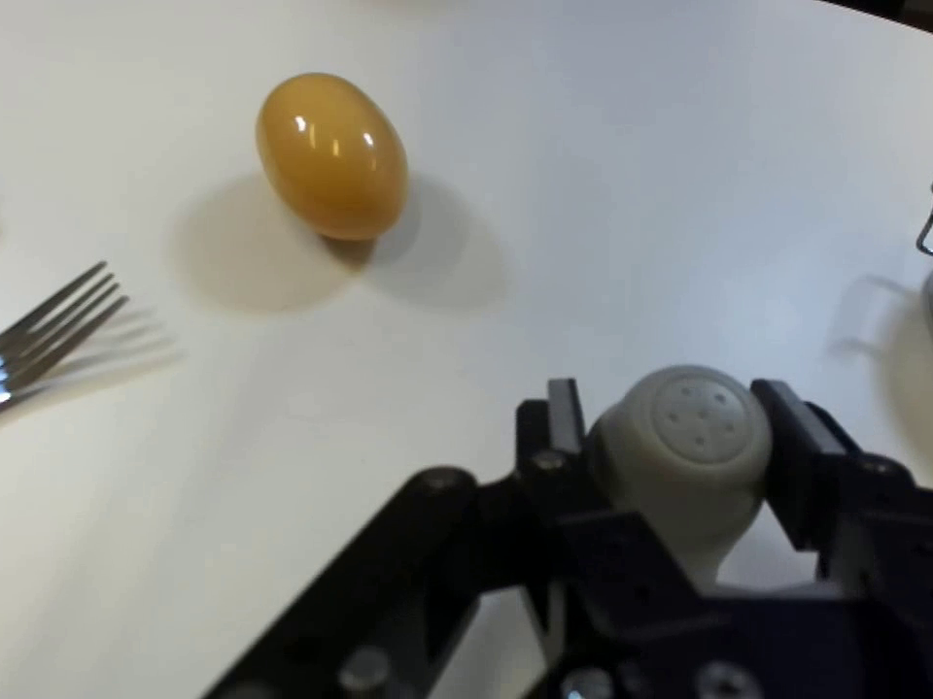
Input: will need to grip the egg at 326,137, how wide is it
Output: Approximately 5.6 cm
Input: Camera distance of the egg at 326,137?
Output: Approximately 21.4 cm
